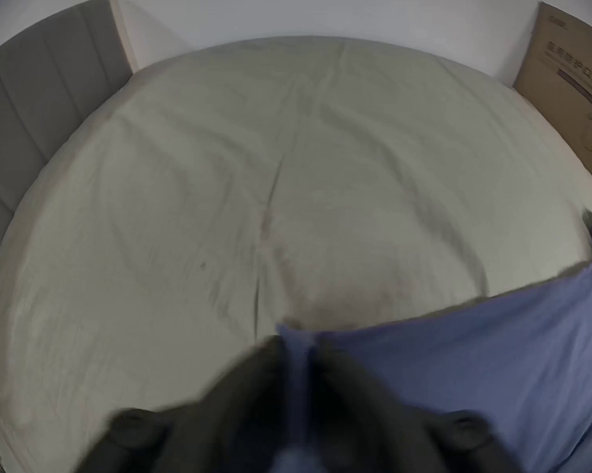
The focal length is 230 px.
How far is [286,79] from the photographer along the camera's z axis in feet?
0.92

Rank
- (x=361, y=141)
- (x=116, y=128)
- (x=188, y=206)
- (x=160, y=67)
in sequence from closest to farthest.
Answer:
1. (x=188, y=206)
2. (x=361, y=141)
3. (x=116, y=128)
4. (x=160, y=67)

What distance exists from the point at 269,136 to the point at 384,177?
112mm

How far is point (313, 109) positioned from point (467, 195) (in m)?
0.18

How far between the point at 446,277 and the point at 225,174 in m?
0.18

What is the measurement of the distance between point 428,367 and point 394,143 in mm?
193

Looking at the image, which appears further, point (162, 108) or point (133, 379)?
point (162, 108)

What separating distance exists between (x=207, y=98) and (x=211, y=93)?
18mm

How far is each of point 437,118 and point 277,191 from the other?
23.7 cm

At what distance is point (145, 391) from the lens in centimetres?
9.3

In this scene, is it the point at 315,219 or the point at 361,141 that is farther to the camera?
the point at 361,141

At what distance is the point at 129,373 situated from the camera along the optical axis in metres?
0.10

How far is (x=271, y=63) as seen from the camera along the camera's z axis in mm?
337

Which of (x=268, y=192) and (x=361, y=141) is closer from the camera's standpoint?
(x=268, y=192)

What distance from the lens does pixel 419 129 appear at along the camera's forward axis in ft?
0.69

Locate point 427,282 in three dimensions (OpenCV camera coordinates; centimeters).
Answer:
(8.2, 2.8, 12.3)

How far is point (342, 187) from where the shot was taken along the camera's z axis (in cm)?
16.3

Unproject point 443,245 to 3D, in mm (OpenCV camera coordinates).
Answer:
(102, 6, 135)

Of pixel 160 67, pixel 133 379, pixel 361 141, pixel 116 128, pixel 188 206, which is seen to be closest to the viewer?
pixel 133 379

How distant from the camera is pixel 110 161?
0.21 metres

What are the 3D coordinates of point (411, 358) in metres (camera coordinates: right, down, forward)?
(0.072, 0.077, 0.116)

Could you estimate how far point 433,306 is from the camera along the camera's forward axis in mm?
115

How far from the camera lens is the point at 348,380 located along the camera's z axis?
2.64 inches
